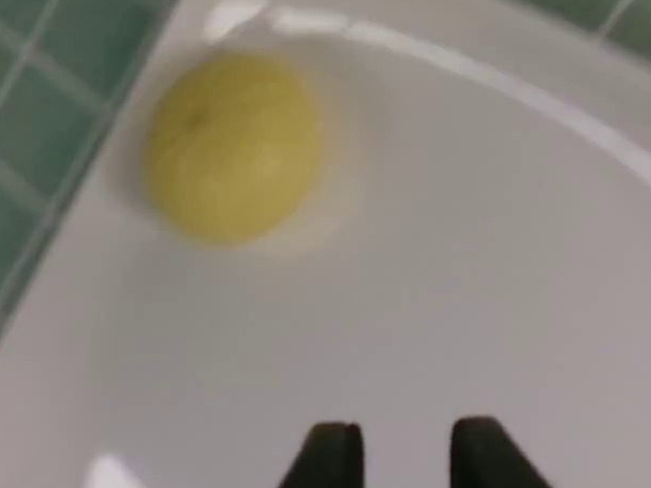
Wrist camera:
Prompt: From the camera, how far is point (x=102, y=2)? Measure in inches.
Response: Point (x=102, y=2) sits about 13.9 in away.

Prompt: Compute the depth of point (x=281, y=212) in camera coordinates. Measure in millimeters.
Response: That's 292 mm.

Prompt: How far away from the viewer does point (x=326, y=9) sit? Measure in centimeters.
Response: The depth is 30.2 cm.

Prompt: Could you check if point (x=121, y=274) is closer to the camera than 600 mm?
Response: Yes

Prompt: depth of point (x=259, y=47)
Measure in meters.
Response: Close to 0.308 m.

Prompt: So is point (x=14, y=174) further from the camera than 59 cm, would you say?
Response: No

